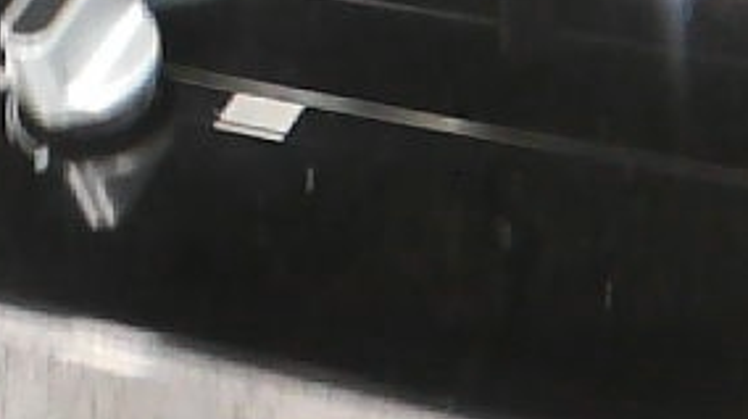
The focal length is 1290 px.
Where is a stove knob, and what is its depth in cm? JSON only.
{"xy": [82, 40], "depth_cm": 33.4}
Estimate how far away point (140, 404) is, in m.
0.310
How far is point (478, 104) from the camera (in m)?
0.344
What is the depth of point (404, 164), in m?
0.336
